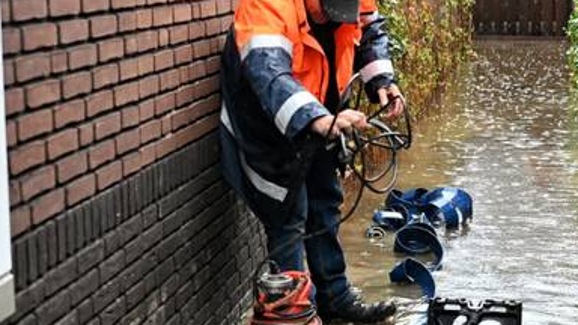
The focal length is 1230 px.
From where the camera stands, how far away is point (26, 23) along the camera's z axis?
12.6ft

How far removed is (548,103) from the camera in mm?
14835

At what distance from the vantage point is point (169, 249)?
209 inches

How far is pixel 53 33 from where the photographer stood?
13.3 feet

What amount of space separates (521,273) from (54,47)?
395 cm

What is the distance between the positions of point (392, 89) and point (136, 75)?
1744 mm

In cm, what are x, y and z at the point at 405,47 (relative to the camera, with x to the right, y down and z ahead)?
(105, -104, 1109)

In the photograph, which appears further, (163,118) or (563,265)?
(563,265)

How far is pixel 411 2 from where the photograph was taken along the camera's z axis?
40.1 feet

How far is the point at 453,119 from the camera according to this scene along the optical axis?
1359 cm

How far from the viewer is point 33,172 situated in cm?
393

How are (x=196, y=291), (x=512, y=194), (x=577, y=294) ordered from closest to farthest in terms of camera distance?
1. (x=196, y=291)
2. (x=577, y=294)
3. (x=512, y=194)

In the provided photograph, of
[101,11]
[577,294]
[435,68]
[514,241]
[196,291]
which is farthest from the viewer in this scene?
[435,68]

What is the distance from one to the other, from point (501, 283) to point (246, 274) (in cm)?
151

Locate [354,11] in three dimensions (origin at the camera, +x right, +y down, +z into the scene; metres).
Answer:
(0.30, -0.69, 5.60)

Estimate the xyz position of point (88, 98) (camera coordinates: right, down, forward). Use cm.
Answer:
(-70, -22, 435)

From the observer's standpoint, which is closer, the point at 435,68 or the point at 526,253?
the point at 526,253

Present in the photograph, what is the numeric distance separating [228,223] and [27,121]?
2.48 m

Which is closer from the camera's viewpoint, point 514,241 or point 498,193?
point 514,241

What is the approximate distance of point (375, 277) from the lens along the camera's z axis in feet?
23.7

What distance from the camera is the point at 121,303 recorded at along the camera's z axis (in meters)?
4.73

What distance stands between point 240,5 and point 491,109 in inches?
360

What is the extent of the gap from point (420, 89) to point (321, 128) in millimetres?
7737
